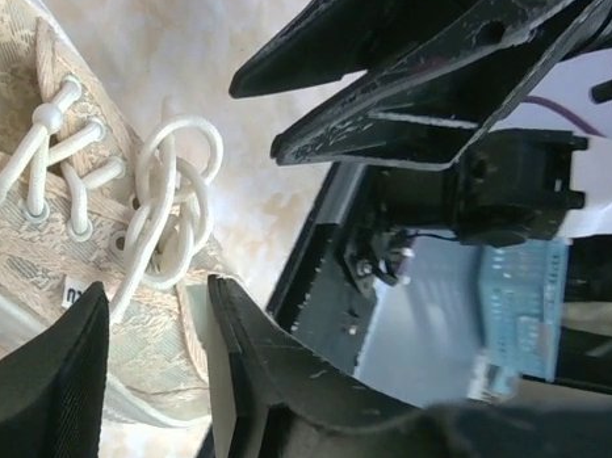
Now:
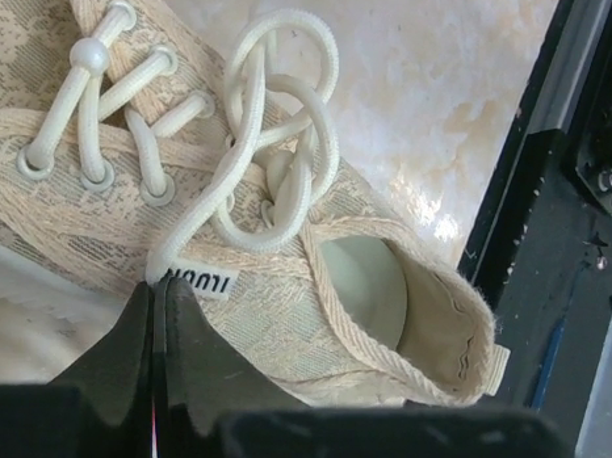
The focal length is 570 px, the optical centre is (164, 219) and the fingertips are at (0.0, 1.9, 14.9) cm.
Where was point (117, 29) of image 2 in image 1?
[70, 100]
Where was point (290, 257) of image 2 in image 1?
[167, 294]
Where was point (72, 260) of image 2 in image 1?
[6, 275]
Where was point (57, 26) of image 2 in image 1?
[14, 82]
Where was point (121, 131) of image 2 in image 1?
[59, 179]
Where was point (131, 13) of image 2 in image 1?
[79, 89]
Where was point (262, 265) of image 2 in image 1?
[146, 297]
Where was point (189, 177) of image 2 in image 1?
[105, 224]
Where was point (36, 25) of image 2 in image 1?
out of view
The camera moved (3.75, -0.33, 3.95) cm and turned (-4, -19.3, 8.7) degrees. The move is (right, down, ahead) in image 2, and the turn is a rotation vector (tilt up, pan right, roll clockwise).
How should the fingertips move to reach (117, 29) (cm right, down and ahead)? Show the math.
Same point in image 1: (70, 100)
Lens distortion: small
With the camera's turn undone = (70, 100) rotated by (4, 19.3, -8.7) degrees = (243, 59)
Disparity in x = 243 - 117 = 126 px
Pixels from centre = 243 - 164 = 79 px
Depth = (focal length * move right - pixels from centre * move ahead) / disparity = (570 * 3.75 - 79 * 3.95) / 126 = (2137.5 - 312.05) / 126 = 1825.45 / 126 = 14.5 cm
Right of the camera = (x - centre x) * depth / focal length = (117 - 164) * 14.5 / 570 = -1.2 cm
Down from the camera = (y - centre y) * depth / focal length = (29 - 219) * 14.5 / 570 = -4.8 cm
From the fingertips = (right, down, depth) - fingertips = (-1.2, -4.8, 14.5) - (0.0, 1.9, 14.9) = (-1.2, -6.7, -0.4) cm
Between the fingers? no
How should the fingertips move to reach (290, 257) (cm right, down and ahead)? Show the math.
Same point in image 1: (167, 294)
Lens distortion: small
With the camera's turn undone = (167, 294) rotated by (4, 19.3, -8.7) degrees = (375, 240)
Disparity in x = 375 - 290 = 85 px
Pixels from centre = 375 - 164 = 211 px
Depth = (focal length * move right - pixels from centre * move ahead) / disparity = (570 * 3.75 - 211 * 3.95) / 85 = (2137.5 - 833.45) / 85 = 1304.05 / 85 = 15.3 cm
Right of the camera = (x - centre x) * depth / focal length = (290 - 164) * 15.3 / 570 = 3.4 cm
Down from the camera = (y - centre y) * depth / focal length = (257 - 219) * 15.3 / 570 = 1.0 cm
From the fingertips = (right, down, depth) - fingertips = (3.4, 1.0, 15.3) - (0.0, 1.9, 14.9) = (3.4, -0.9, 0.4) cm
Between the fingers? maybe
